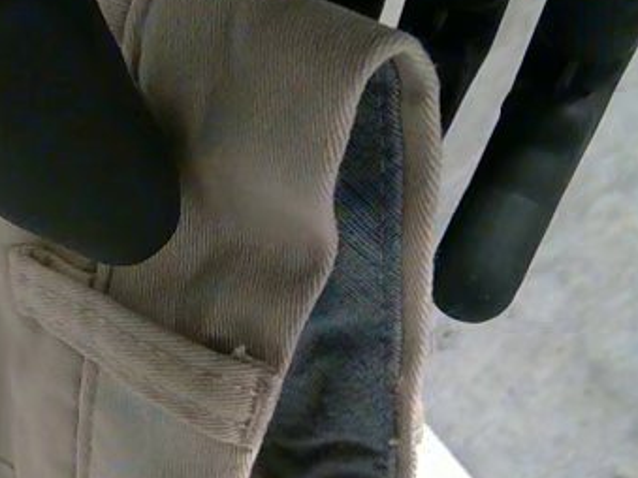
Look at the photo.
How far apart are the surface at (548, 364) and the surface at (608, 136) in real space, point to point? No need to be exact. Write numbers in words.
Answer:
twenty-one centimetres
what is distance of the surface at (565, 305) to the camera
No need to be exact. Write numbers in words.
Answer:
seventy centimetres
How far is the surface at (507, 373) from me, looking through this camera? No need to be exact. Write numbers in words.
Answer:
seventy-two centimetres
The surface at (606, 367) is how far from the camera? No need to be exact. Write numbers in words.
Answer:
sixty-nine centimetres
